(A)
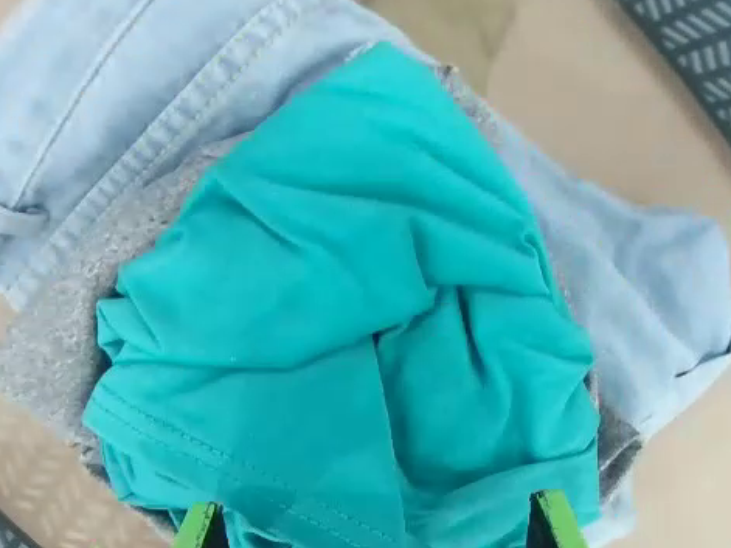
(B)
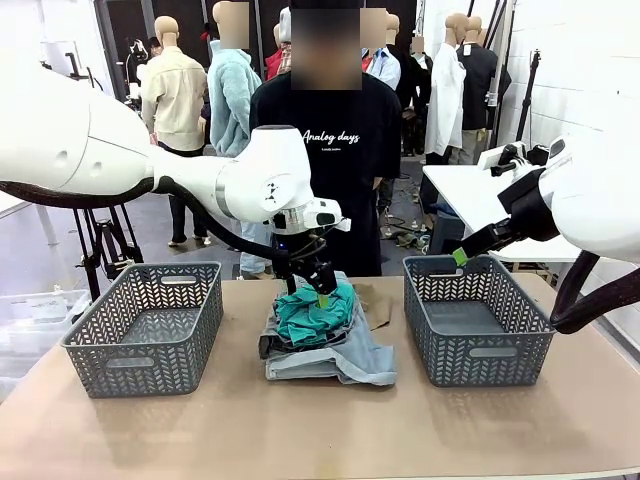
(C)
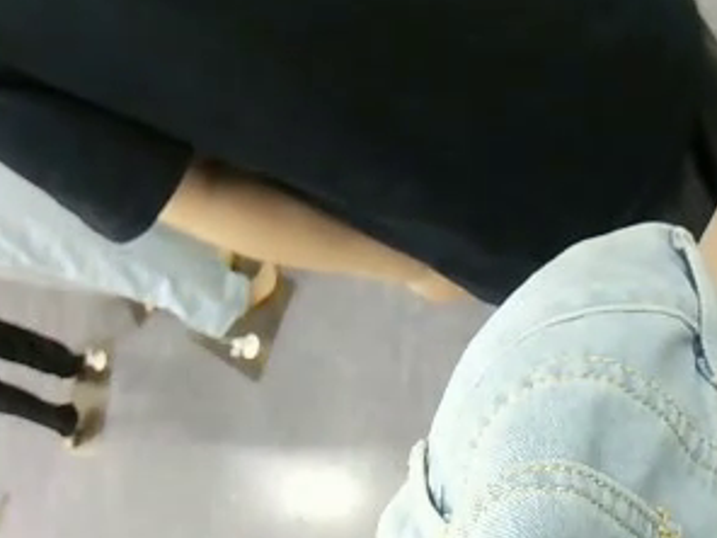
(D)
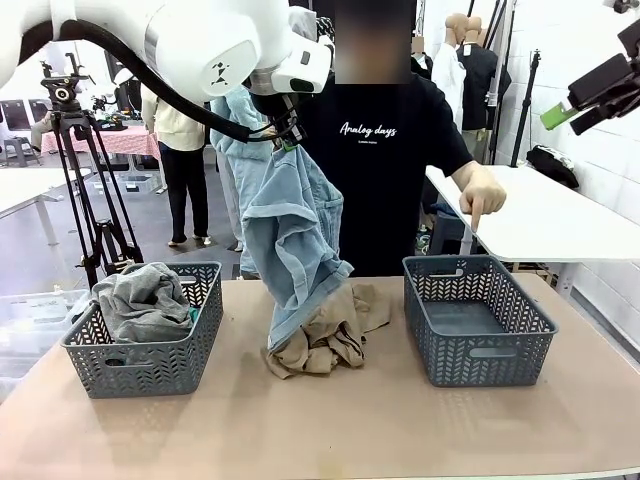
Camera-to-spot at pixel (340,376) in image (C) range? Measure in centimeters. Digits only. 180.9
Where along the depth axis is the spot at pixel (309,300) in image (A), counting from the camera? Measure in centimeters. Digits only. 14.8
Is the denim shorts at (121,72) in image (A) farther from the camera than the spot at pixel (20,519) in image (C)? nope
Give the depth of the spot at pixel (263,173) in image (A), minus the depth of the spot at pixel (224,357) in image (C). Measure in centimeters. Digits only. -190.5
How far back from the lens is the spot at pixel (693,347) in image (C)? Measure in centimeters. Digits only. 16.8
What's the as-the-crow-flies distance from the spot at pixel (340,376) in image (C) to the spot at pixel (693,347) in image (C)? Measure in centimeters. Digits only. 165.7
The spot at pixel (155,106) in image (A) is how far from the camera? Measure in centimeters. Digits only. 17.2
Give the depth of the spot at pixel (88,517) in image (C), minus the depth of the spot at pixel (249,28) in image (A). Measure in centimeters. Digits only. 213.7
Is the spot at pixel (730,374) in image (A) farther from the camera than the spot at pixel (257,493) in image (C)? nope
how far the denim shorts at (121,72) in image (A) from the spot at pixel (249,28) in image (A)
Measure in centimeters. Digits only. 4.4
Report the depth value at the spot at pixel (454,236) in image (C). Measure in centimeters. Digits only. 57.5
